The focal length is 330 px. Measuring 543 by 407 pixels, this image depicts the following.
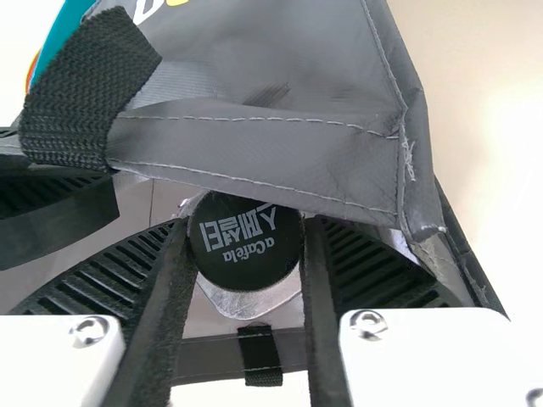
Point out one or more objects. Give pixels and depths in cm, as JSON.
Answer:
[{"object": "black cap", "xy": [244, 264], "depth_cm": 10.7}]

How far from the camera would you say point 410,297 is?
7.7cm

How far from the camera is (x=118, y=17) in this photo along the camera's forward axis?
0.402ft

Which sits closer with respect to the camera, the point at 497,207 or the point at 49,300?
the point at 49,300

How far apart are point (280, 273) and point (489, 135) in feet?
0.821

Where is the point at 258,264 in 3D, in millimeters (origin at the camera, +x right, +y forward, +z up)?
(-4, 107, -20)

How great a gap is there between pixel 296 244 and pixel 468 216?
21.9cm

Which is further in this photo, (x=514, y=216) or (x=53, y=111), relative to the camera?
(x=514, y=216)

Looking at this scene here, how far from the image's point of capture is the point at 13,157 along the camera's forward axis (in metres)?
0.134

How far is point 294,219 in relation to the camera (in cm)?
11.0

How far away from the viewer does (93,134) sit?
9.5 cm

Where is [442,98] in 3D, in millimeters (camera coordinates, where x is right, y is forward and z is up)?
(151, 293, 92)

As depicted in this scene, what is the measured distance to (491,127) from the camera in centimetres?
27.0

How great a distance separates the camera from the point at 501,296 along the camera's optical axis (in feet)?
0.814

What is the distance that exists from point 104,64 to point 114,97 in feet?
0.045

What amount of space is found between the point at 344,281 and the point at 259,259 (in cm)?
3.3

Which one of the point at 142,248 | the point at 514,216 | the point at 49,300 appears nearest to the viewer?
the point at 49,300

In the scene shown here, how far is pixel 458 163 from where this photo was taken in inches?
10.92
